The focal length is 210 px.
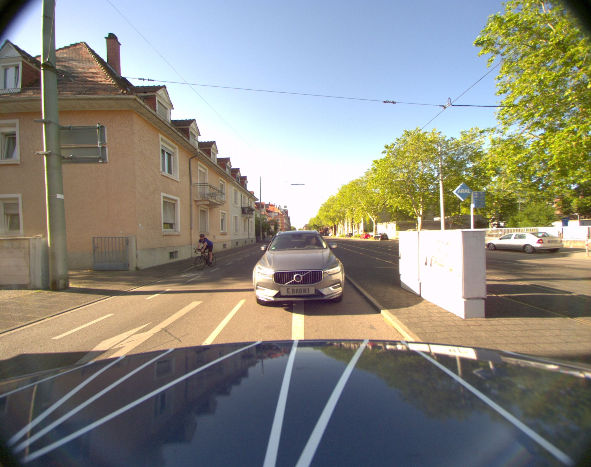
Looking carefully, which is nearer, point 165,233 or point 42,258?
point 42,258

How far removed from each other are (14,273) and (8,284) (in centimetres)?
34

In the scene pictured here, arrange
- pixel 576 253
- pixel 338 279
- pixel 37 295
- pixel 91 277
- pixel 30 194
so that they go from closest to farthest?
pixel 338 279, pixel 37 295, pixel 91 277, pixel 30 194, pixel 576 253

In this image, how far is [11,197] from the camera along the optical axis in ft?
30.2

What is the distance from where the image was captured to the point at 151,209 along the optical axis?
1031 cm

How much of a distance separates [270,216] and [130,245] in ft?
192

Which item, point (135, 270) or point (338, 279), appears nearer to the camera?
point (338, 279)

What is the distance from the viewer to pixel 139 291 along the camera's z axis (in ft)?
22.1

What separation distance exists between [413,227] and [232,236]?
3764 centimetres

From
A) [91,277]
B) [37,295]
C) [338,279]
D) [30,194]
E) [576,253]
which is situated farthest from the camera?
[576,253]

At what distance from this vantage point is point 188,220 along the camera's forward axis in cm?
1365

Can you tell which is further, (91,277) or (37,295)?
(91,277)

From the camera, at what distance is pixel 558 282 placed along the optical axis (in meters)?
5.83

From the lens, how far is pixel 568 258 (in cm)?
1175

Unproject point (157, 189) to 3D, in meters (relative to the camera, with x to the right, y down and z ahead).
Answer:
(-7.23, -2.40, 10.77)

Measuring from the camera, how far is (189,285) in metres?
7.37

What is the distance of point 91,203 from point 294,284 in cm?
1086

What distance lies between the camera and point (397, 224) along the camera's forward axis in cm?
4348

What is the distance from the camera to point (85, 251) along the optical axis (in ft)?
30.4

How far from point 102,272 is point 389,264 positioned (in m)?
12.8

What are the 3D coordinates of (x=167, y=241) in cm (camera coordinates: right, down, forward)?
(-716, 32, 1148)

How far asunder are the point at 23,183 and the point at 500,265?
2101 centimetres

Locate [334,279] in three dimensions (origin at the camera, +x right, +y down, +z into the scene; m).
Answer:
(0.76, 0.86, 4.13)
